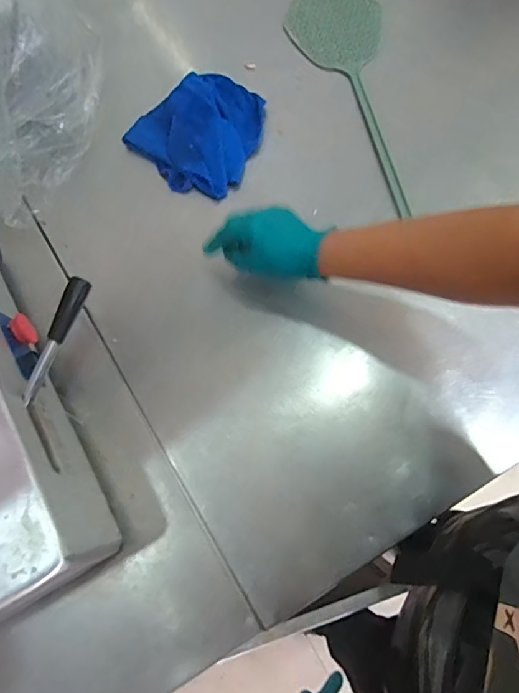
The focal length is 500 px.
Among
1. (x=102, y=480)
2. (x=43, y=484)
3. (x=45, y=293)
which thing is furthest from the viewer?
(x=45, y=293)

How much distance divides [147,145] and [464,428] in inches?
22.68

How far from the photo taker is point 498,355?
2.065ft

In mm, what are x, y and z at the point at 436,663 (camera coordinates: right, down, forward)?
(150, 268, 418)

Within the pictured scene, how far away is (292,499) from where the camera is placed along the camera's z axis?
607mm

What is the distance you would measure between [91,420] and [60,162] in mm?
371

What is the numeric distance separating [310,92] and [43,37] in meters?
0.37

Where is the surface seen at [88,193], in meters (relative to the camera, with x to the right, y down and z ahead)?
(-0.248, -0.222, 0.721)

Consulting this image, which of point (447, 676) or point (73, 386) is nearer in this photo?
point (447, 676)

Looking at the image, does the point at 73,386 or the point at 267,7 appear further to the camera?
the point at 267,7

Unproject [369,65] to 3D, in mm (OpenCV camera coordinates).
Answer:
(171, -434, 768)

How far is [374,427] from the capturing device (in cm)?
62.0

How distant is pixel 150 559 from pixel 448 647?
332 millimetres

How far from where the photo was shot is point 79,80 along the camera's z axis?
71.9 centimetres

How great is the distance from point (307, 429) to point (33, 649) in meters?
0.41

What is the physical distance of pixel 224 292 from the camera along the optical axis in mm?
665

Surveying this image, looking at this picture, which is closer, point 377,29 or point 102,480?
point 102,480

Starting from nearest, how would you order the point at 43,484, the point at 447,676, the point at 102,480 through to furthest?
the point at 447,676
the point at 43,484
the point at 102,480

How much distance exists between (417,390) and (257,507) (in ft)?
0.81

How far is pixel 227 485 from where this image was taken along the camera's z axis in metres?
0.61

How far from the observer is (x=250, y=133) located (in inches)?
28.27

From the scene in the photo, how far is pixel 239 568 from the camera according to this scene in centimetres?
58.4

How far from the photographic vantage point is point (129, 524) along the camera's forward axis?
1.948 feet
